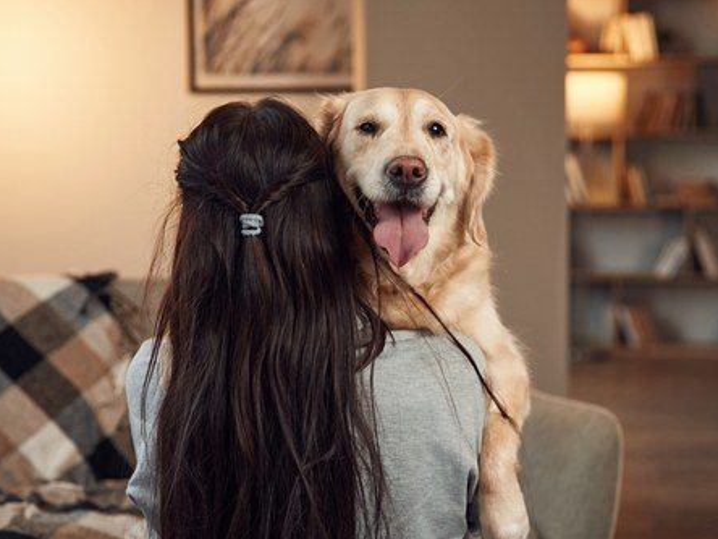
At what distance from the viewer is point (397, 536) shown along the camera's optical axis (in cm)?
130

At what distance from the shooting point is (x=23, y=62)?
12.7ft

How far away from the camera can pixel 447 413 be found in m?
1.26

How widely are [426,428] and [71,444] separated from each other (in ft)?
6.28

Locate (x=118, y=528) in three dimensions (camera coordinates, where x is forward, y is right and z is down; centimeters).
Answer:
(259, -46, 50)

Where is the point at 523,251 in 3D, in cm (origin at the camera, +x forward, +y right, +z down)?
(347, 42, -5)

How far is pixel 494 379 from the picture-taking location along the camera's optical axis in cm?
169

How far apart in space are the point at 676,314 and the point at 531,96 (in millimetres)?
4833

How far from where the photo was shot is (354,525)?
51.3 inches

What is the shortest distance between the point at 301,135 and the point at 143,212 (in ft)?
8.83

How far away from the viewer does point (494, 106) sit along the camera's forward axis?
342cm

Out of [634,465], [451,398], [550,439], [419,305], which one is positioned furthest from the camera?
[634,465]

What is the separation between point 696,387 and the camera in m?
6.65

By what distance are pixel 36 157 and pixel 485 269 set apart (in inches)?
95.6

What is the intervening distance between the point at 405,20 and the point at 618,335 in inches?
190

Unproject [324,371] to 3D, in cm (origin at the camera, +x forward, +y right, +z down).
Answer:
(126, -3, 10)

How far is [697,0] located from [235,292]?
7.14 m

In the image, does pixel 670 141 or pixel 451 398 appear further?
pixel 670 141

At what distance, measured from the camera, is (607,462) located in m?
2.66

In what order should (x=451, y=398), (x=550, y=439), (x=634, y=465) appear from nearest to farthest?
(x=451, y=398) → (x=550, y=439) → (x=634, y=465)

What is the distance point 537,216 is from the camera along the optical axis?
346 cm

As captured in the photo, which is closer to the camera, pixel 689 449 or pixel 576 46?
pixel 689 449

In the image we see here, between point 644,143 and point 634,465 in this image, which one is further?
point 644,143
